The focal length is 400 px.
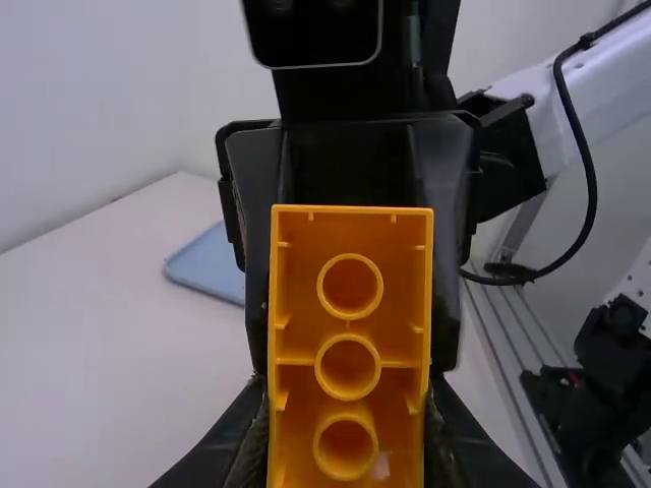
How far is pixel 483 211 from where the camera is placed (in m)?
0.23

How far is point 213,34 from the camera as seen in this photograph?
0.78 m

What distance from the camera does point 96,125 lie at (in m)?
0.63

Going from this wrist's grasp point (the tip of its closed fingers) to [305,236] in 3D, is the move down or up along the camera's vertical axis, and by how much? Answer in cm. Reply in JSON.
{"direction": "up", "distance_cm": 3.7}

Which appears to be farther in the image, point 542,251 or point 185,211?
point 542,251

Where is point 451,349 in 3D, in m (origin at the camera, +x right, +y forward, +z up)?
(0.025, 0.086, -0.022)

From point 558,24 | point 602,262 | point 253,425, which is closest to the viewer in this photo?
point 253,425

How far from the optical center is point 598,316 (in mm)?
385

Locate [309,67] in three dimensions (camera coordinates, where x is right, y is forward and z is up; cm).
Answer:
(-0.8, 12.7, 5.8)

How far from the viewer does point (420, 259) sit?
0.08 metres

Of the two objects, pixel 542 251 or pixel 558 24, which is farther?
pixel 542 251

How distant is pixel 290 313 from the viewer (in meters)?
0.09

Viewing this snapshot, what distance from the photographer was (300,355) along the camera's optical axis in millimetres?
84

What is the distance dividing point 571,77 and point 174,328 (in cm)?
44.7

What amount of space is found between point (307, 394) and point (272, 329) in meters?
0.02

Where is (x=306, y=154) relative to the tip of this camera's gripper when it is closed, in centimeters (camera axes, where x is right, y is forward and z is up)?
(-1.0, 4.6, 6.8)

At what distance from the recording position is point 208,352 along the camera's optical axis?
0.45 metres

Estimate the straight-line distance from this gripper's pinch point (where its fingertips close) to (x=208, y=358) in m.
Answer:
0.38

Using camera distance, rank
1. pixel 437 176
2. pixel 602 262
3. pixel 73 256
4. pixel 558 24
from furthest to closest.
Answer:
pixel 602 262
pixel 558 24
pixel 73 256
pixel 437 176

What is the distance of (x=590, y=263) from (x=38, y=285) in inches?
37.17

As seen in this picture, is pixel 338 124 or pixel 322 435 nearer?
pixel 322 435

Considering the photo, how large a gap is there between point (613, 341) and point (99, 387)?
48.3 cm

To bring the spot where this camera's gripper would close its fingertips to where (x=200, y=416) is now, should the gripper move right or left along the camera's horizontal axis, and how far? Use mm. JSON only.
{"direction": "left", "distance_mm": 126}

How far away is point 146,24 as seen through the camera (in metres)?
0.67

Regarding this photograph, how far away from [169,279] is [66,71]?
0.32 m

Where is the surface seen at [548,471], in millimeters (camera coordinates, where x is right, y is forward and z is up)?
(224, 410, -233)

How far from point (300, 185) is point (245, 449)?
0.318 ft
